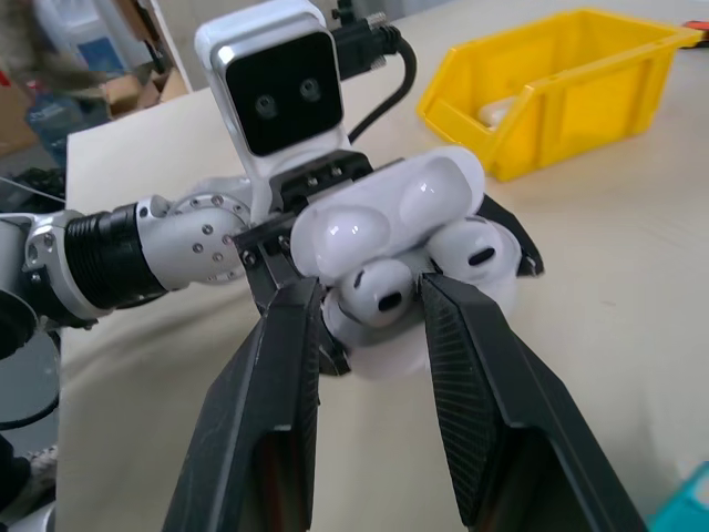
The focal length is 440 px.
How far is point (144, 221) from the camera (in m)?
0.25
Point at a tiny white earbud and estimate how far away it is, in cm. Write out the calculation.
Location: (378, 290)
Edge pixels: (344, 311), (412, 276)
Size in pixels = sqrt((412 - 344)**2 + (311 - 276)**2) = 76 px
Physical size ~ 2.0 cm
Distance = focal length * physical size / size in pixels = 440 * 2.0 / 76 = 11.6 cm
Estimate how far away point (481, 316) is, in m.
0.07
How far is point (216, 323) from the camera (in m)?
0.30
